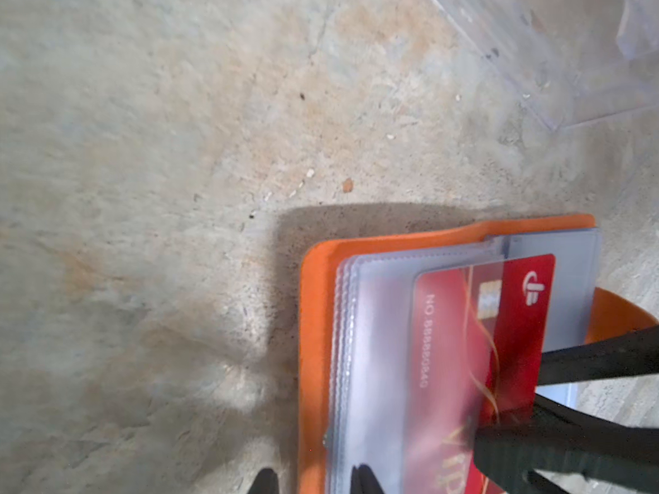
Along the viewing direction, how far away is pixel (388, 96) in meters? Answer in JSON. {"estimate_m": 0.108}
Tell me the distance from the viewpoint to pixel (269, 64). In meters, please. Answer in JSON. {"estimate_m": 0.090}
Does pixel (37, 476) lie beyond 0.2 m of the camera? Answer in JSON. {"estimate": false}
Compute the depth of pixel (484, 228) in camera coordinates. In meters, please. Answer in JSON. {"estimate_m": 0.132}
